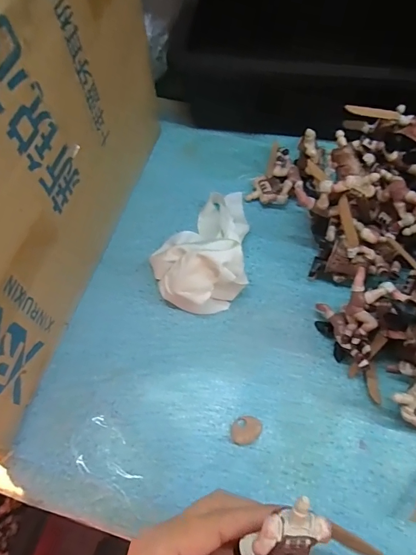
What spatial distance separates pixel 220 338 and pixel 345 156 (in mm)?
199

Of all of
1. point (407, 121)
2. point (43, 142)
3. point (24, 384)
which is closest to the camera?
point (43, 142)

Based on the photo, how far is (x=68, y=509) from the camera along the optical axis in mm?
288

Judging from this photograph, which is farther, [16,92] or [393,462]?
[393,462]

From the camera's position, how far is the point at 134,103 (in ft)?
1.20

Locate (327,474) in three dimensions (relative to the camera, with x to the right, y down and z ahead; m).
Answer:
(0.090, 0.149, 0.293)

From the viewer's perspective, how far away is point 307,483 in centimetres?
29.0

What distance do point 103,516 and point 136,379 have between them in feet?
0.33

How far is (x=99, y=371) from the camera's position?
0.33 meters

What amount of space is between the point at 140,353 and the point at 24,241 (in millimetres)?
138

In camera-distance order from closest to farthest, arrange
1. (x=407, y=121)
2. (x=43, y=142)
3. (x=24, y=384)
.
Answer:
(x=43, y=142), (x=24, y=384), (x=407, y=121)

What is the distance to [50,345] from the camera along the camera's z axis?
32.8 cm

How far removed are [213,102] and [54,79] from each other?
25.5 centimetres

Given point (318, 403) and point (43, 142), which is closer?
point (43, 142)

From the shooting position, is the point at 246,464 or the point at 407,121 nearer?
the point at 246,464

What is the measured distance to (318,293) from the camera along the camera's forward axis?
359 millimetres

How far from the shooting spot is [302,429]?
1.008 feet

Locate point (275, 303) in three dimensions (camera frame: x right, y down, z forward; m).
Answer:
(0.062, 0.024, 0.357)

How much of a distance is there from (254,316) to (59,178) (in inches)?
7.75

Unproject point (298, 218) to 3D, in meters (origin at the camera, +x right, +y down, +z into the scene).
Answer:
(0.092, -0.060, 0.397)

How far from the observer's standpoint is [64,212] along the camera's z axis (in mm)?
291

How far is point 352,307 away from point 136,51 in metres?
0.29

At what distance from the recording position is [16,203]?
23.3 centimetres
